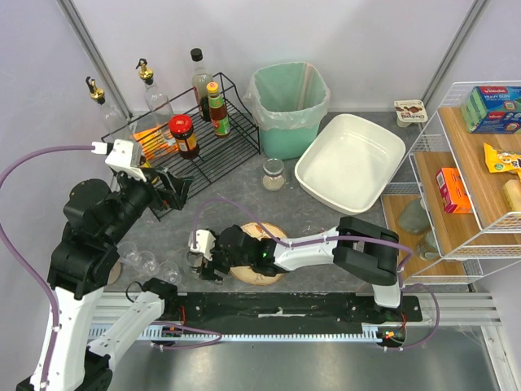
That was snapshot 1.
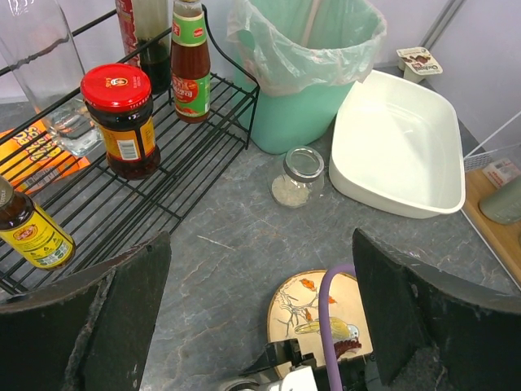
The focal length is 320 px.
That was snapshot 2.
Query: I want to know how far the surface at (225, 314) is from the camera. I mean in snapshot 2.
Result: 49.1cm
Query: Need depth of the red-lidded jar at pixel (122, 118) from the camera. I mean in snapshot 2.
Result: 32.1cm
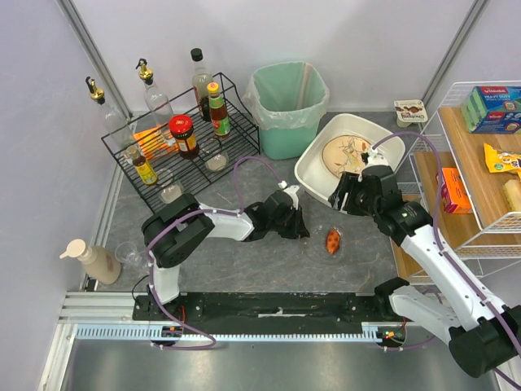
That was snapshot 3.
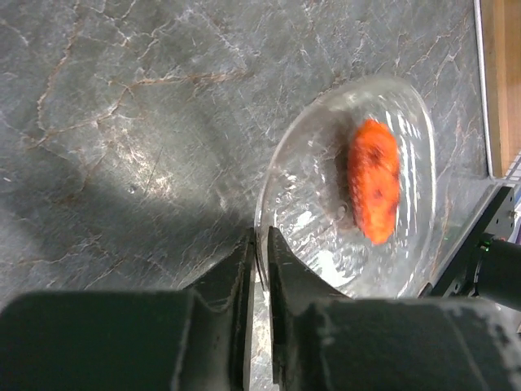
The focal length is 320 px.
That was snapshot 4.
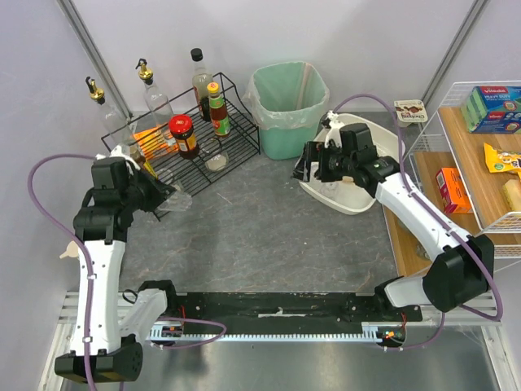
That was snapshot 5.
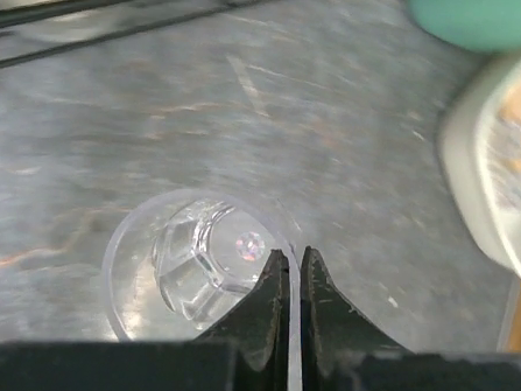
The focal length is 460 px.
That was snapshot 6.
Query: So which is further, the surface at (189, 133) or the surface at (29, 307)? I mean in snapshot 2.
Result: the surface at (189, 133)
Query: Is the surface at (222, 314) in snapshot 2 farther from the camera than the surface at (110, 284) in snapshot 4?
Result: yep
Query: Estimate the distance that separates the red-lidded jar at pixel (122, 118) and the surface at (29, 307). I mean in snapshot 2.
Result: 29.3cm
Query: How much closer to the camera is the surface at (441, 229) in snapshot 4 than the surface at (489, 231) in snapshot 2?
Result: 37.3cm
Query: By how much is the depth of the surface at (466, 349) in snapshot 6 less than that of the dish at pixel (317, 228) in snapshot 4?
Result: 14.9cm
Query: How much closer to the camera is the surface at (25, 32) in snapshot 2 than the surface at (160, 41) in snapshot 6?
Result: 9.3cm
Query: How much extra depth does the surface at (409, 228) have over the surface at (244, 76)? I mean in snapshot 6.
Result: 13.2cm
